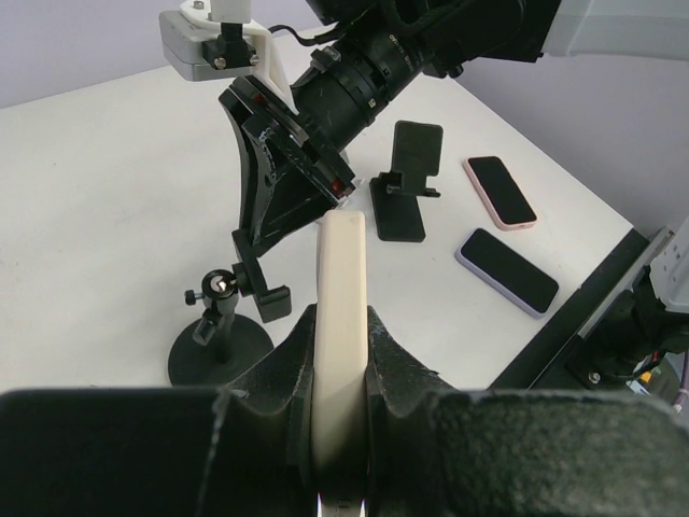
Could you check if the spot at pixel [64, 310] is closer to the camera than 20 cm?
no
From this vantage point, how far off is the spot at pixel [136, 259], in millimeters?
~500 mm
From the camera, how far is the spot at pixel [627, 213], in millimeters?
~793 mm
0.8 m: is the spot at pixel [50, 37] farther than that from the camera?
no
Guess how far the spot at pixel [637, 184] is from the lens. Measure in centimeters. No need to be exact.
~76 cm
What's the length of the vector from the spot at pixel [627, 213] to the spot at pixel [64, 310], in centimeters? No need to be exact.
~92 cm
